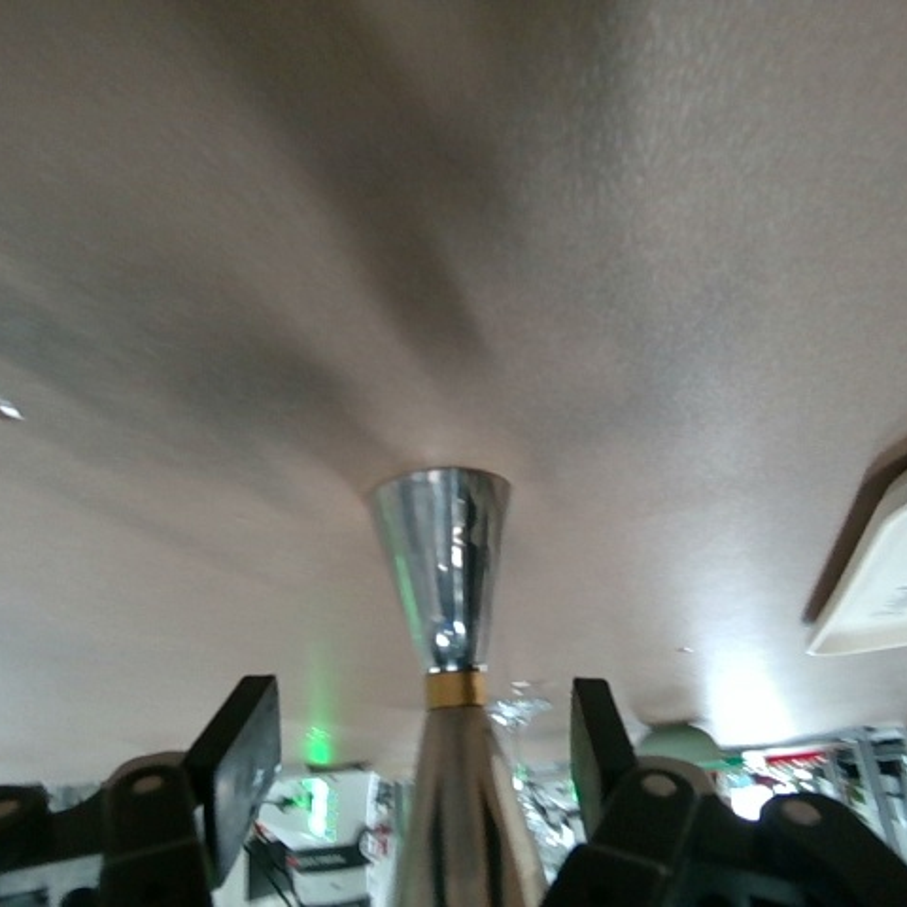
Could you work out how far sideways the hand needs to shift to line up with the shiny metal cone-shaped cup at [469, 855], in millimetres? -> Right 10 mm
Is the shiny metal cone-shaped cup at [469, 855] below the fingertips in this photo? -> Yes
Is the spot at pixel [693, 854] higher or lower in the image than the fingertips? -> Lower
